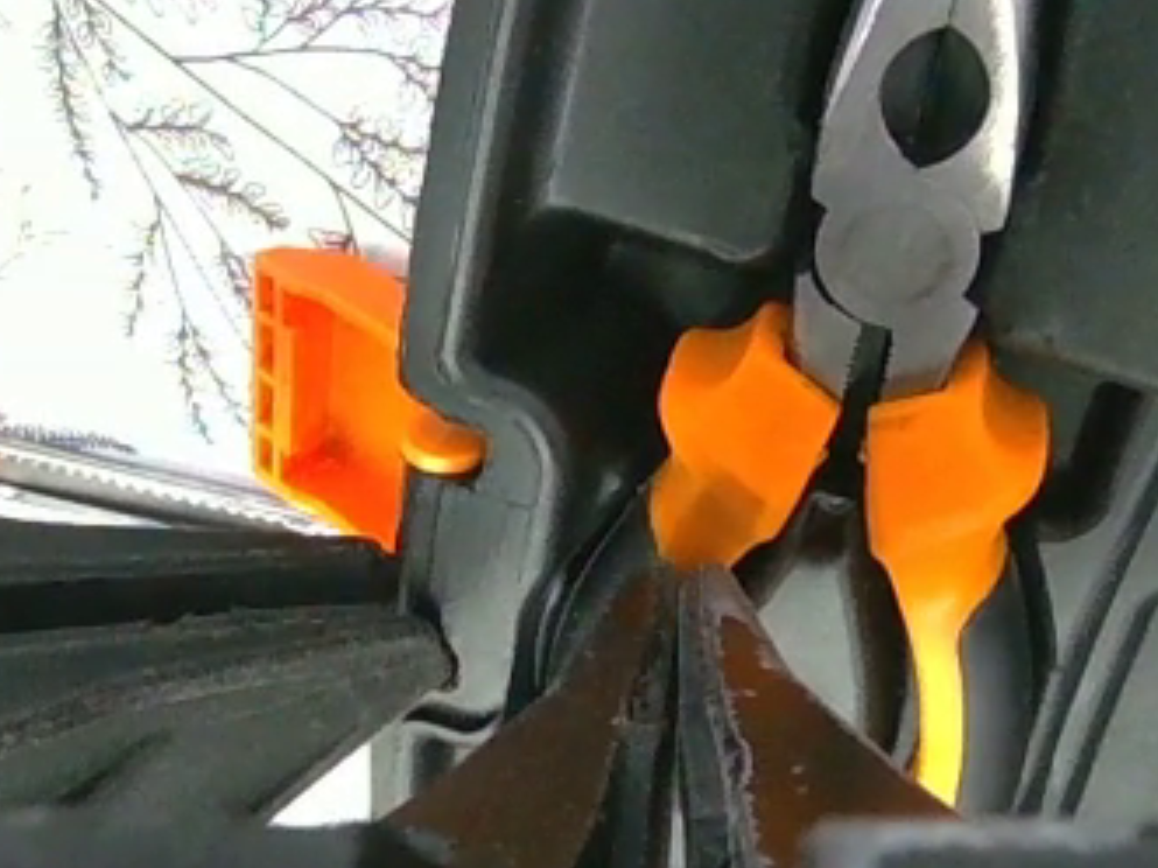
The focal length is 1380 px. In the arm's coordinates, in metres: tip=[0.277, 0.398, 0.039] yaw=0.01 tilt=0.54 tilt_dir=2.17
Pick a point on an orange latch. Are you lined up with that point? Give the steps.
Orange latch: at (344, 428)
Going straight down, the gripper lands at: (755, 474)
Error right in the image ≈ -0.060 m
Error up in the image ≈ -0.002 m
Image right, in the arm's axes = (cos(yaw), sin(yaw)) = (cos(0.01), sin(0.01)) = (1.000, 0.010)
Image up, in the arm's axes = (-sin(yaw), cos(yaw)) = (-0.010, 1.000)
Move = error right × image right + error up × image up = -0.060 × (1.000, 0.010) + (-0.002) × (-0.010, 1.000) = (-0.060, -0.003) m
Target = tip + move = (0.277, 0.398) + (-0.060, -0.003) = (0.217, 0.395) m
Distance to move = √((-0.060)² + (-0.003)²) = 0.060 m
Lined up (within 0.02 m)? 0.060 ≥ 0.02, so no
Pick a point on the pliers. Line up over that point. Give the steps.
Pliers: at (928, 106)
Going straight down, the gripper lands at: (755, 474)
Error right in the image ≈ 0.023 m
Error up in the image ≈ 0.053 m
Image right, in the arm's axes = (cos(yaw), sin(yaw)) = (cos(0.01), sin(0.01)) = (1.000, 0.010)
Image up, in the arm's axes = (-sin(yaw), cos(yaw)) = (-0.010, 1.000)
Move = error right × image right + error up × image up = 0.023 × (1.000, 0.010) + 0.053 × (-0.010, 1.000) = (0.022, 0.053) m
Target = tip + move = (0.277, 0.398) + (0.022, 0.053) = (0.299, 0.451) m
Distance to move = √(0.022² + 0.053²) = 0.057 m
Lined up already (within 0.02 m)? 0.057 ≥ 0.02, so no
